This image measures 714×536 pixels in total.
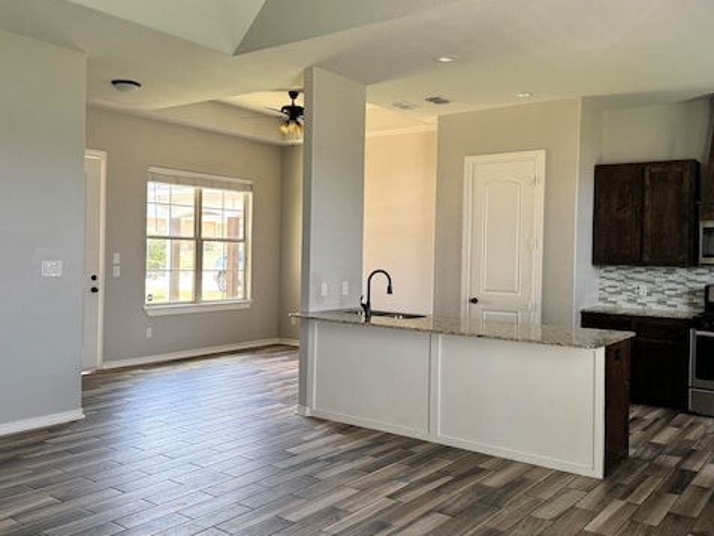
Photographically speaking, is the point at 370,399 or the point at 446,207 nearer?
the point at 370,399

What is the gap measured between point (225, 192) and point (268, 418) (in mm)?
4066

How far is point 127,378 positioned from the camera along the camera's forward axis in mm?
6667

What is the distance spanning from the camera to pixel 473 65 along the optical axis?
493 cm

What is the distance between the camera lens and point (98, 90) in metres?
6.11

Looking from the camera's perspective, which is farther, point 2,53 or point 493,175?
point 493,175

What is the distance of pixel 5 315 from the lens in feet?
15.1

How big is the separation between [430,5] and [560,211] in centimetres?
288

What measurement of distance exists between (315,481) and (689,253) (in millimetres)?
3956

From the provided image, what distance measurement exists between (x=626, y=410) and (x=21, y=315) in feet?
13.7

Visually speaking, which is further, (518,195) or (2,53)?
(518,195)

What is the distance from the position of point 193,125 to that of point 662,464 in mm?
6032

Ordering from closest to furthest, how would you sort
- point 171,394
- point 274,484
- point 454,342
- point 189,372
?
point 274,484
point 454,342
point 171,394
point 189,372

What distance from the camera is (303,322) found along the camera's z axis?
5.32m

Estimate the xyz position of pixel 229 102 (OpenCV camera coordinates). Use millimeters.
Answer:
(-1529, -1992, 7920)

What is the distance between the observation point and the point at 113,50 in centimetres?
484

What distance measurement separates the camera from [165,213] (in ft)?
25.5

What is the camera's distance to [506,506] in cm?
350

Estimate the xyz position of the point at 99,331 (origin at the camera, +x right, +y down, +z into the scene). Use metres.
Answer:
(-2.75, 0.68, 7.08)

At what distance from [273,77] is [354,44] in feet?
3.83

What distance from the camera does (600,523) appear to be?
10.8ft

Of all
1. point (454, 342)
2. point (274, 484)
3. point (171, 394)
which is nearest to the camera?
point (274, 484)

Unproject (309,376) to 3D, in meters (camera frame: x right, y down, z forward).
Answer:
(-0.38, 0.86, 5.27)
